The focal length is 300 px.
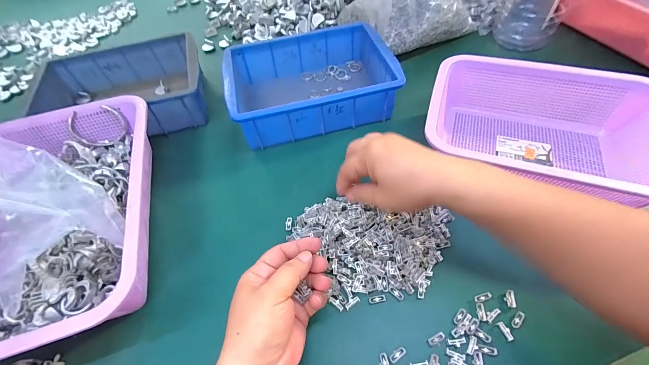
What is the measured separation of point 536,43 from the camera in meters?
0.53

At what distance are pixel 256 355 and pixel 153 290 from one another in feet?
0.60

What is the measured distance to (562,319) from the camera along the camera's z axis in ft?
0.92

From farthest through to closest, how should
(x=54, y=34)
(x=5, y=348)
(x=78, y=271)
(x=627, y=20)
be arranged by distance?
(x=54, y=34) > (x=627, y=20) > (x=78, y=271) > (x=5, y=348)

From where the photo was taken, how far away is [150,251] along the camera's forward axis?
13.88 inches

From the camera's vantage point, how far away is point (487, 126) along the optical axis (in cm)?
43.9

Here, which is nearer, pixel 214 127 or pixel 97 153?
pixel 97 153

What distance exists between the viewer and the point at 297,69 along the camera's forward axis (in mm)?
530

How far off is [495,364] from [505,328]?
34 millimetres

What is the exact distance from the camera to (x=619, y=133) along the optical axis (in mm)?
380

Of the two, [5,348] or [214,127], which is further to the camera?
[214,127]

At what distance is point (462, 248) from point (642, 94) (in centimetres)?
29.8

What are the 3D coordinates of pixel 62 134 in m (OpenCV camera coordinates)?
(-0.354, -0.065, 0.400)

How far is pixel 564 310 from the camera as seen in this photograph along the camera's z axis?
0.28 m

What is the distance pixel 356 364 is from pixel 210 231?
225mm

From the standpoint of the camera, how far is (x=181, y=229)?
37.3 cm

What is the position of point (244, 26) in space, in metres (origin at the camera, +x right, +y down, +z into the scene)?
(-0.164, -0.319, 0.606)

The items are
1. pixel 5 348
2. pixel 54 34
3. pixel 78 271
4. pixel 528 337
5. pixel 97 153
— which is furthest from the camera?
pixel 54 34

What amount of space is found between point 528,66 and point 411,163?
0.986 ft

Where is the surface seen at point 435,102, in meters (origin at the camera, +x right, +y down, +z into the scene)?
(0.138, -0.100, 0.368)

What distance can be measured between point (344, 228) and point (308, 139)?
170mm

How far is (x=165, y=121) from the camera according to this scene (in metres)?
0.45

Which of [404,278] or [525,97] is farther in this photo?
[525,97]
